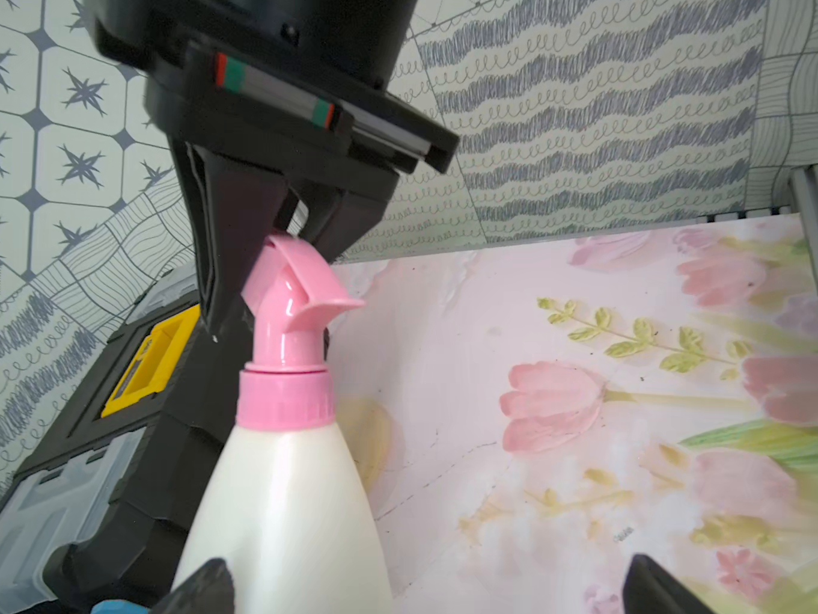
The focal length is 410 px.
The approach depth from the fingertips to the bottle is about 24 mm.
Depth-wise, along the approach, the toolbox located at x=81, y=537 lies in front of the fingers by 112 mm.
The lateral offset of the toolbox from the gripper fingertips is 215 mm left.
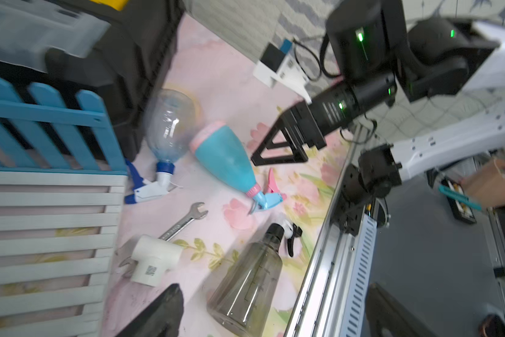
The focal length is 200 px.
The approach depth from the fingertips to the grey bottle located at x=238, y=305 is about 110 mm.
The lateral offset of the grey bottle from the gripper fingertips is 47 mm left.
